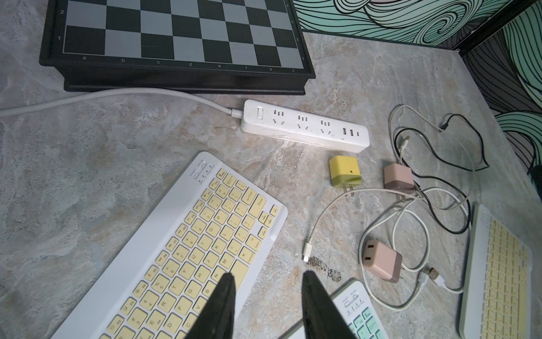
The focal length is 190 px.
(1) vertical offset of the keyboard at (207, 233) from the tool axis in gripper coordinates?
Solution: down 91 mm
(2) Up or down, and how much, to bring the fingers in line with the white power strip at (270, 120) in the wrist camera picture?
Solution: up 22 mm
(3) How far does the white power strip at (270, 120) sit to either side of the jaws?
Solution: right 4 mm
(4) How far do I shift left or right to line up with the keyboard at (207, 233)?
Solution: left 78 mm
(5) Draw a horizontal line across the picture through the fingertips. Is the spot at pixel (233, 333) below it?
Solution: yes
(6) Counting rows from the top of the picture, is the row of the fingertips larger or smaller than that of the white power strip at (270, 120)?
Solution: larger
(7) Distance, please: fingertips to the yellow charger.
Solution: 243 mm
